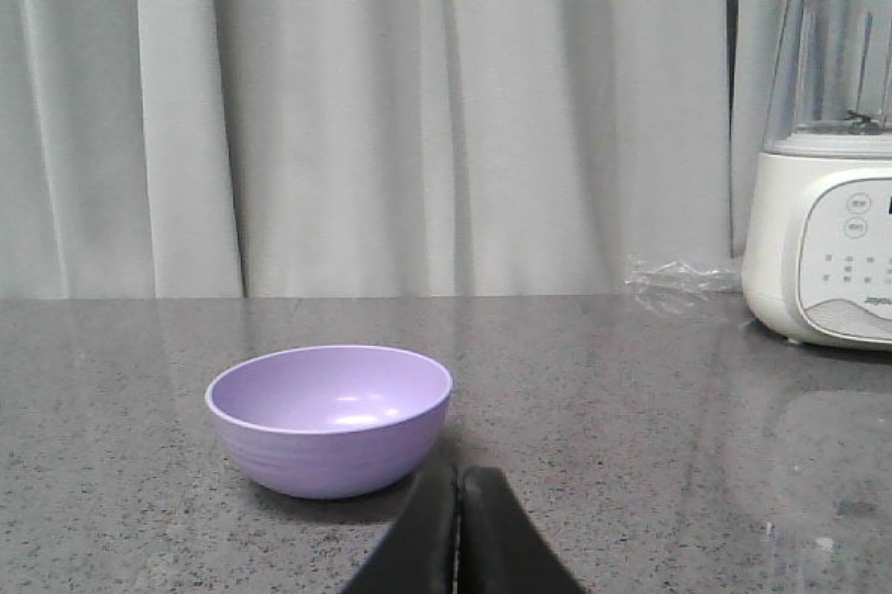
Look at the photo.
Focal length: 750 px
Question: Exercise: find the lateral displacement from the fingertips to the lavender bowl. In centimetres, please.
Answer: I'd say 6.0 cm to the left.

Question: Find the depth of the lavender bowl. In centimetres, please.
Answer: Roughly 35.6 cm.

